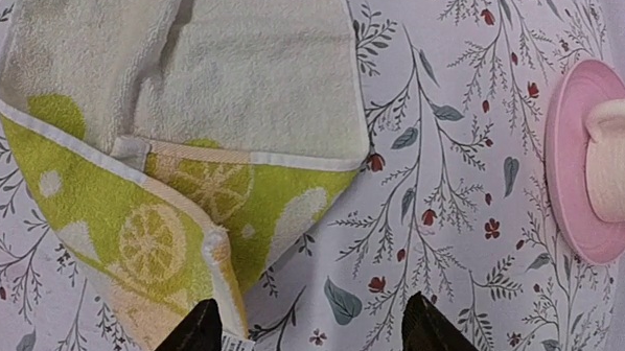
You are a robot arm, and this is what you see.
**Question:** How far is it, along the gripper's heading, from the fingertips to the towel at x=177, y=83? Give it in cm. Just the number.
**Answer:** 12.6

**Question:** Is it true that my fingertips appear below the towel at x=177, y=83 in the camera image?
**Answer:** yes

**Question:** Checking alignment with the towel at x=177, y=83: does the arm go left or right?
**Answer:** left

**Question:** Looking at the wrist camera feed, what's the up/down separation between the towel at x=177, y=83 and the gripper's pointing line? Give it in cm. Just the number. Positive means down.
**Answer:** -3.1

